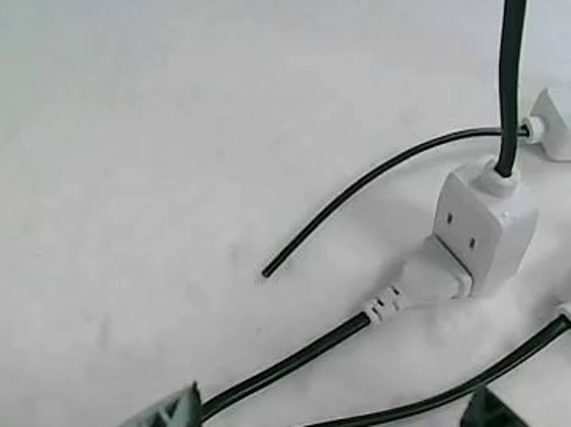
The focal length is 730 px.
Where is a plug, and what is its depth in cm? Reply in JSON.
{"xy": [485, 219], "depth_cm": 21.2}
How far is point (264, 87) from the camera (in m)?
0.268
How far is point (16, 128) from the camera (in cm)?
26.0
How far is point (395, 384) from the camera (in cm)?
22.0
